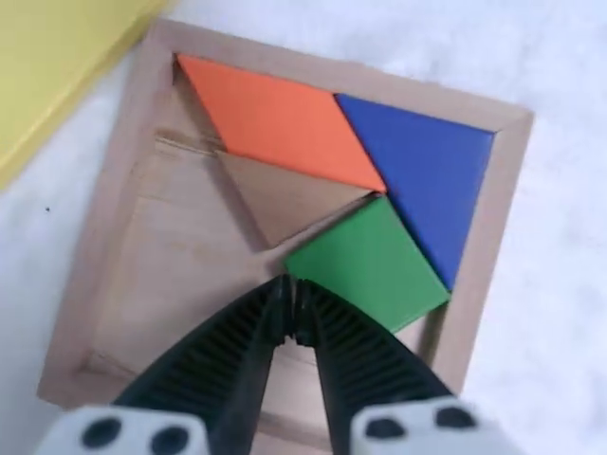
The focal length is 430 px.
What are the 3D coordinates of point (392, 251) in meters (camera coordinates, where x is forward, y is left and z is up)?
(0.124, -0.027, -0.009)

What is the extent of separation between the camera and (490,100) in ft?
0.41

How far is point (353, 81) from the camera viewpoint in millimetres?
128

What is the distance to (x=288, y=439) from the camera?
13.1 centimetres

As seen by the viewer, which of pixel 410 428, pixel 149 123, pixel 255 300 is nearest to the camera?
pixel 410 428

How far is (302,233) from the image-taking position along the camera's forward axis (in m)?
0.13

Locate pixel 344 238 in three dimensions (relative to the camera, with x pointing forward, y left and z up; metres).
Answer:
(0.125, -0.014, -0.005)

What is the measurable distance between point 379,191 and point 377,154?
0.01 meters

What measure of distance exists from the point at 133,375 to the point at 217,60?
0.334ft

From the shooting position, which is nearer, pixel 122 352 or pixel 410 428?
pixel 410 428

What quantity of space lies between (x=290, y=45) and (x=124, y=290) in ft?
0.31

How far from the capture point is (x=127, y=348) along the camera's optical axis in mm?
137

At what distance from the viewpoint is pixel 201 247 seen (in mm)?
136

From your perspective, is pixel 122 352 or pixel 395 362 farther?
pixel 122 352

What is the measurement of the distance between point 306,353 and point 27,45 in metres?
0.13

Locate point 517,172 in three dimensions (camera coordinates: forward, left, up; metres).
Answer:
(0.125, -0.063, 0.014)

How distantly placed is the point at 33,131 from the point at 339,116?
0.314 feet

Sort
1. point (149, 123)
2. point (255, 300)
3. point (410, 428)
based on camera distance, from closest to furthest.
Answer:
point (410, 428) < point (255, 300) < point (149, 123)

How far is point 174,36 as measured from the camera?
0.13 meters

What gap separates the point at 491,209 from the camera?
12.5 cm

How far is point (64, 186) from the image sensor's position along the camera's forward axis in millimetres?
141

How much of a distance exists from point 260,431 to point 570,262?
0.352 ft

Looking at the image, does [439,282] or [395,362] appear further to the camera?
[439,282]
